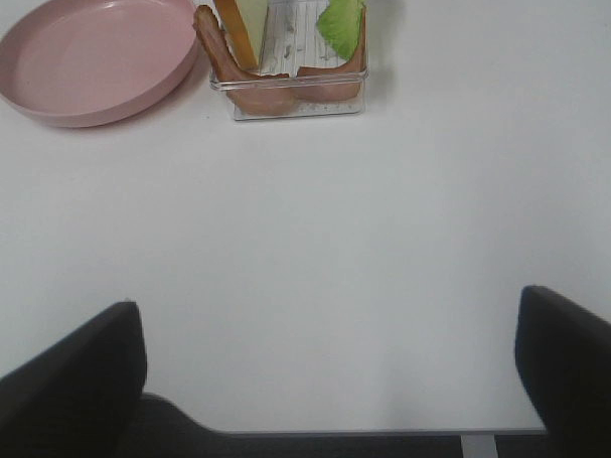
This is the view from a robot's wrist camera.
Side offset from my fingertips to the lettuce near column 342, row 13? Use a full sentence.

Relative to the jaws, the side-to-side position of the lettuce near column 342, row 13 is 0.026 m to the right.

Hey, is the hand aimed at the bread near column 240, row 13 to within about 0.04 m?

No.

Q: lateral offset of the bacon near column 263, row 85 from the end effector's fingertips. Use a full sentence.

The arm's lateral step to align the jaws with the bacon near column 263, row 85 is 0.042 m to the left.

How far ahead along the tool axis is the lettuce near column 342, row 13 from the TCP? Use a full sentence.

Projected onto the approach axis, the distance from the fingertips to the lettuce near column 342, row 13 comes to 0.371 m.

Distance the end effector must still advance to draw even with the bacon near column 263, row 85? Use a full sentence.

Measured along the approach axis, the fingertips are short of the bacon near column 263, row 85 by 0.319 m.

